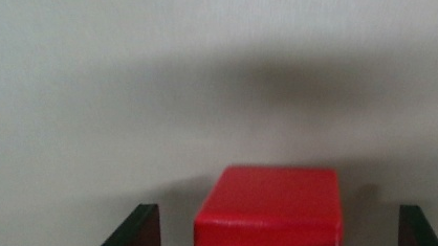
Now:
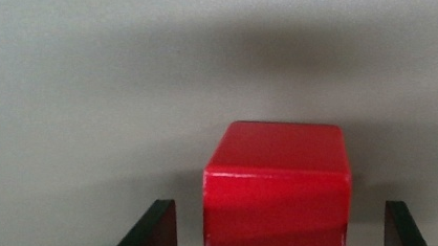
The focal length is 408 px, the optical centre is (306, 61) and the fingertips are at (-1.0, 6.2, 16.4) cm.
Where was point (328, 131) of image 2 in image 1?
[322, 175]
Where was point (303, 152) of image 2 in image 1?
[297, 196]
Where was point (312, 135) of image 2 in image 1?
[308, 177]
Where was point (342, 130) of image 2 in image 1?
[338, 170]
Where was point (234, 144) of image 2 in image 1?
[228, 189]
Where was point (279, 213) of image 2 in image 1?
out of view
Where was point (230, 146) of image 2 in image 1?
[224, 190]
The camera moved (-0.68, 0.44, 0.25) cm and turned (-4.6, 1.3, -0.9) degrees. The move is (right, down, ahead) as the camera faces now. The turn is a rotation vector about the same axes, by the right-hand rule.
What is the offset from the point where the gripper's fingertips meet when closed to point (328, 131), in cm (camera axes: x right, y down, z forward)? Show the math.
In image 1: (322, 175)
Lens distortion: small
Without the rotation = (322, 175) rotated by (4.6, -1.3, 0.9) degrees = (311, 140)
Disparity in x = 311 - 328 = -17 px
Pixels from centre = 311 - 306 = 5 px
Depth = (focal length * move right - pixels from centre * move ahead) / disparity = (408 * (-0.68) - 5 * 0.25) / (-17) = (-277.44 - 1.25) / (-17) = -278.69 / (-17) = 16.4 cm
Right of the camera = (x - centre x) * depth / focal length = (328 - 306) * 16.4 / 408 = 0.9 cm
Down from the camera = (y - centre y) * depth / focal length = (131 - 61) * 16.4 / 408 = 2.8 cm
From the fingertips = (right, down, depth) - fingertips = (0.9, 2.8, 16.4) - (-1.0, 6.2, 16.4) = (1.9, -3.4, 0.0) cm
Between the fingers? no
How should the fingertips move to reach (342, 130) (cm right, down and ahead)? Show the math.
In image 1: (338, 170)
Lens distortion: small
Without the rotation = (338, 170) rotated by (4.6, -1.3, 0.9) degrees = (327, 136)
Disparity in x = 327 - 342 = -15 px
Pixels from centre = 327 - 306 = 21 px
Depth = (focal length * move right - pixels from centre * move ahead) / disparity = (408 * (-0.68) - 21 * 0.25) / (-15) = (-277.44 - 5.25) / (-15) = -282.69 / (-15) = 18.8 cm
Right of the camera = (x - centre x) * depth / focal length = (342 - 306) * 18.8 / 408 = 1.7 cm
Down from the camera = (y - centre y) * depth / focal length = (130 - 61) * 18.8 / 408 = 3.2 cm
From the fingertips = (right, down, depth) - fingertips = (1.7, 3.2, 18.8) - (-1.0, 6.2, 16.4) = (2.7, -3.0, 2.4) cm
Between the fingers? no
